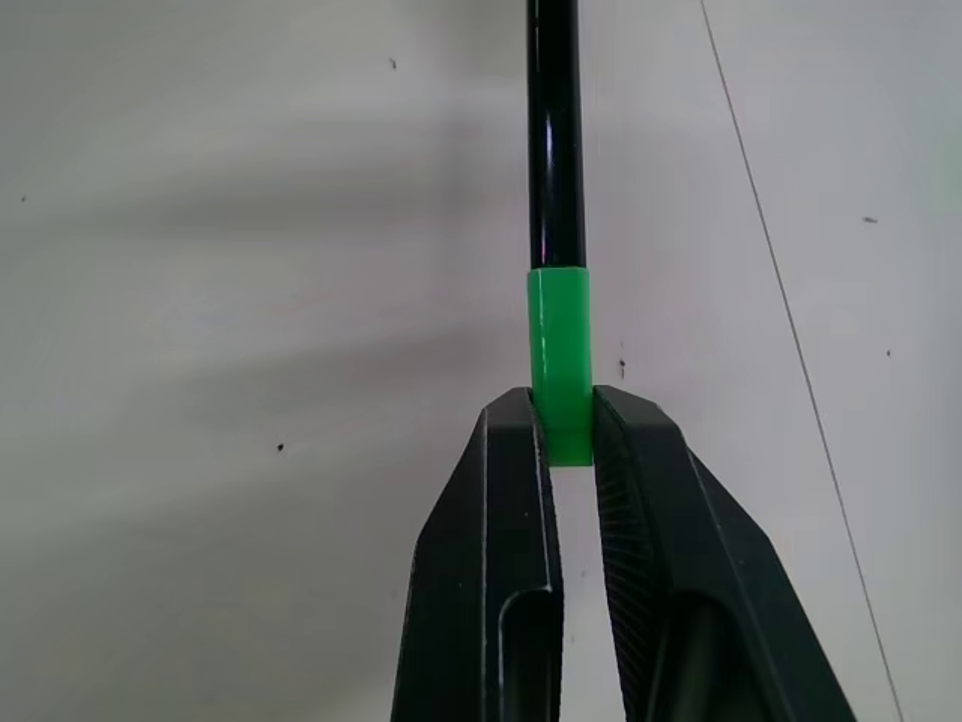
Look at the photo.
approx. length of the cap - 32mm.
